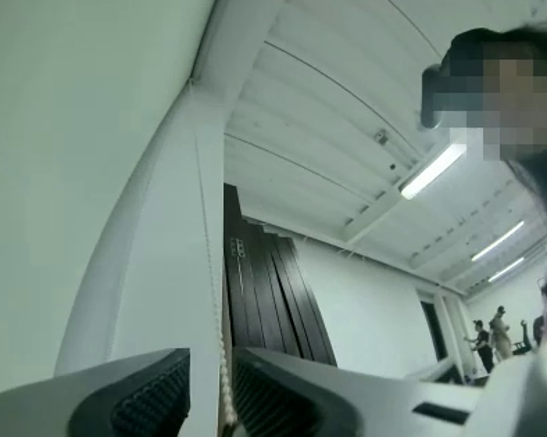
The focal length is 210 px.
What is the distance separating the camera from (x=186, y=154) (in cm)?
53.7

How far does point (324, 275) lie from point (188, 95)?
206.3 centimetres

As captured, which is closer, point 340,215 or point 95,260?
point 95,260

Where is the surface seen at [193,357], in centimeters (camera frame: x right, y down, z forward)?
(-10.2, 19.6, 23.9)

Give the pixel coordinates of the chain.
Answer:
(228,398)

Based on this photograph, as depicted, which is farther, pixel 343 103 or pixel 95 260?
pixel 343 103

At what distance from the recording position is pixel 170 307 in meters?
0.264

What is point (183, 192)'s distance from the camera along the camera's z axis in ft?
1.437

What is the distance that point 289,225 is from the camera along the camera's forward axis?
2.255 meters

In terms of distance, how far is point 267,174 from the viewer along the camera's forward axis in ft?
6.353

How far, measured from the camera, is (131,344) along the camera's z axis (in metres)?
0.199

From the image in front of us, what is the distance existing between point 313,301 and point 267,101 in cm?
137.6

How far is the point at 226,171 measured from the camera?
1827mm

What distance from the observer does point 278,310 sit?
583 millimetres

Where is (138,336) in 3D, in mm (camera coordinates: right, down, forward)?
(-173, 159, 211)

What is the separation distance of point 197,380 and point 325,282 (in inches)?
84.37

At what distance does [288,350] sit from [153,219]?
47.9 cm

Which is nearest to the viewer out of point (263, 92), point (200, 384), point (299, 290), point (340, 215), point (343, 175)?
point (200, 384)
